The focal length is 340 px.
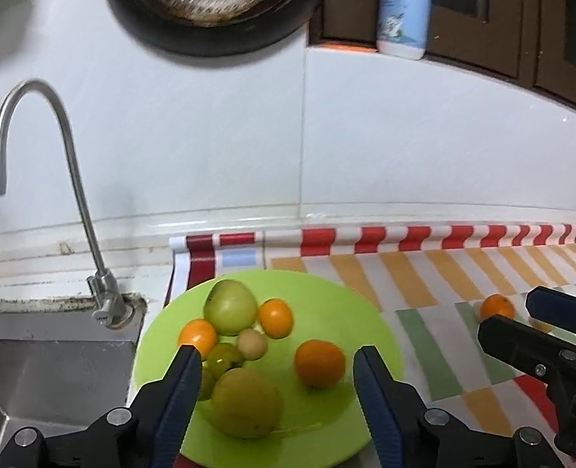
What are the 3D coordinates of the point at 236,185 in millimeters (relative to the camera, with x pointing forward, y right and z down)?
(385, -60, -57)

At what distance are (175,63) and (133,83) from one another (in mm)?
49

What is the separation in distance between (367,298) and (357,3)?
367 millimetres

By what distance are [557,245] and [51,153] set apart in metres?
0.809

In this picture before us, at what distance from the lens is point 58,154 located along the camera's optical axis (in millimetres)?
323

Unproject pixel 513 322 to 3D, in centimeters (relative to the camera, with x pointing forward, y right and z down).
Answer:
(11.7, 9.7, 3.5)

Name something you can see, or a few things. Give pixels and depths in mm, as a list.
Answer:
- steel sink (8, 388): 234 mm
- green plate (337, 311): 316 mm

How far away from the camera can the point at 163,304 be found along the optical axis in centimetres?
33.9

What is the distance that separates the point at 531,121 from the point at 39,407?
0.712 metres

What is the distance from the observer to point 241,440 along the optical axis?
19.7 cm

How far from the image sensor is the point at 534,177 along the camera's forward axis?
1.441ft

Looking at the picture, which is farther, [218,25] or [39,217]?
[39,217]

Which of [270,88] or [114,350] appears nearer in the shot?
[114,350]

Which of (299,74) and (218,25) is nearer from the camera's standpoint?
(218,25)

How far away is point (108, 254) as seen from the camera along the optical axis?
0.381 m

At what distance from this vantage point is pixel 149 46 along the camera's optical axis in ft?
0.945

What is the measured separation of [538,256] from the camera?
44.4cm

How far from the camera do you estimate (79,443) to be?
0.060m
